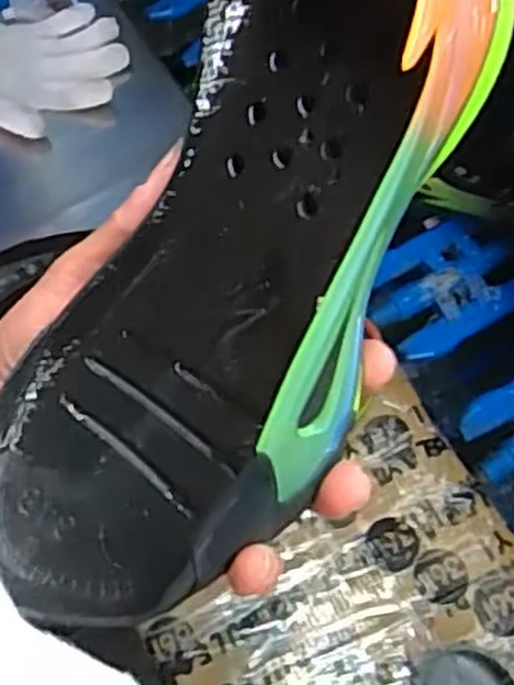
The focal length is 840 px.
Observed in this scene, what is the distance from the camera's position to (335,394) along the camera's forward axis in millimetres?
229

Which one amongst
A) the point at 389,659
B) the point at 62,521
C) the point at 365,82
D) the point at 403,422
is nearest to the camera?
the point at 365,82

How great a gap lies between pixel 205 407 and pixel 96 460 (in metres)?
0.040

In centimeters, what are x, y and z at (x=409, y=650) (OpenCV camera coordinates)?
(9.2, 18.7, 54.5)

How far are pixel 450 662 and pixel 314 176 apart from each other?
0.398 meters

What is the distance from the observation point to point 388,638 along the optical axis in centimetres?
54.8

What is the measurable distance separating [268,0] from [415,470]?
1.349 ft

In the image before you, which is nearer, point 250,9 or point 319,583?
point 250,9

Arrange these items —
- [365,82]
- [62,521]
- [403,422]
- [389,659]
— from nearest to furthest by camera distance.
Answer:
[365,82] < [62,521] < [389,659] < [403,422]

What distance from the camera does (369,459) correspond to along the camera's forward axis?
59.0cm

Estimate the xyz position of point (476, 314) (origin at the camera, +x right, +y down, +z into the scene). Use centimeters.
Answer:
(17.0, -2.4, 67.5)

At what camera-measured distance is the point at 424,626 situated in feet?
1.806

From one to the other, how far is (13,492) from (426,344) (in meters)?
0.451

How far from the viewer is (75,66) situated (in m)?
0.713

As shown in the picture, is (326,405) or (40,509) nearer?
(326,405)

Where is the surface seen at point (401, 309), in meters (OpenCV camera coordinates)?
(0.113, -0.028, 0.675)

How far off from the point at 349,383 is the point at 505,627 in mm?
384

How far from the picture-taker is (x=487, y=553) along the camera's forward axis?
1.865 ft

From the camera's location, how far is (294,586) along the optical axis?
55.9 cm

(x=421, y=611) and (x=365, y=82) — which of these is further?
(x=421, y=611)

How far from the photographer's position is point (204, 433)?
0.257 metres

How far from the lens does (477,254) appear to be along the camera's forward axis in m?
0.696

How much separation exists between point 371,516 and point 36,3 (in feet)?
1.758
